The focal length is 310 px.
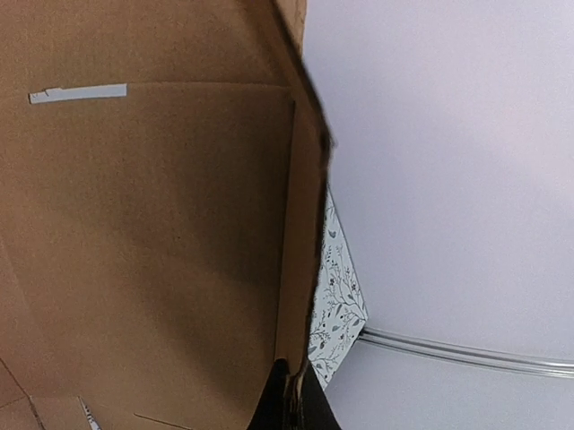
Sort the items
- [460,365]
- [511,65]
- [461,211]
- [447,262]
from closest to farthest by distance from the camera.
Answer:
1. [511,65]
2. [461,211]
3. [447,262]
4. [460,365]

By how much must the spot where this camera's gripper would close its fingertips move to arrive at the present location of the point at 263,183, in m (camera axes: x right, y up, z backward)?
(-0.010, 0.063, -0.015)

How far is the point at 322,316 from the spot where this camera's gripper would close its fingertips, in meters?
0.480

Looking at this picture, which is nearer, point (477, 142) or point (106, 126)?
point (106, 126)

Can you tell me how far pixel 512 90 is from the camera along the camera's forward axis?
0.284m

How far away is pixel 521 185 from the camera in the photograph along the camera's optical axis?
1.107 ft

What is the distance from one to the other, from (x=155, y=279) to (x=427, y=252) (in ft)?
1.582

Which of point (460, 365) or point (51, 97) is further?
point (460, 365)

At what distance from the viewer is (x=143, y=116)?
0.104 metres

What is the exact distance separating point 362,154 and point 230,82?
400 millimetres

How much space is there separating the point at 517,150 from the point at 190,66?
0.403 m

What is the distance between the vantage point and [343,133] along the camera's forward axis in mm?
470

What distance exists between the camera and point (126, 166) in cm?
11.1

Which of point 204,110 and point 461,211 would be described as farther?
point 461,211

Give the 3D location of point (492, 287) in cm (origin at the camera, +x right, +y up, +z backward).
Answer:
(36.1, -13.0, -44.7)

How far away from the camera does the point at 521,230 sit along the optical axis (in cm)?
36.7

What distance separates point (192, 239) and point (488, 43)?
0.382 metres

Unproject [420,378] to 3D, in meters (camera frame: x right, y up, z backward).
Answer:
(0.294, -0.369, -0.572)

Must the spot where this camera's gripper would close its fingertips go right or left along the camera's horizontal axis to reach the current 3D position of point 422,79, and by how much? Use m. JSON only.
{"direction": "right", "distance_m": 0.176}

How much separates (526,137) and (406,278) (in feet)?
1.143

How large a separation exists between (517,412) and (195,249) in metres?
0.682

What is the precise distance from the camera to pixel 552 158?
28.9 cm

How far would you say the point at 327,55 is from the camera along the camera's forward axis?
1.334 feet

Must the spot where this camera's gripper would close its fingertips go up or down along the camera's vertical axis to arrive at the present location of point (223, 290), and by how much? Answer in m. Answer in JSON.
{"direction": "up", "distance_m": 0.021}

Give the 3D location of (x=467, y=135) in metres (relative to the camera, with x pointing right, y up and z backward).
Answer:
(0.241, 0.104, -0.354)

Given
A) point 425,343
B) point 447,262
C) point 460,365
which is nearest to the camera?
point 447,262

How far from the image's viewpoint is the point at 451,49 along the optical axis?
30.4 cm
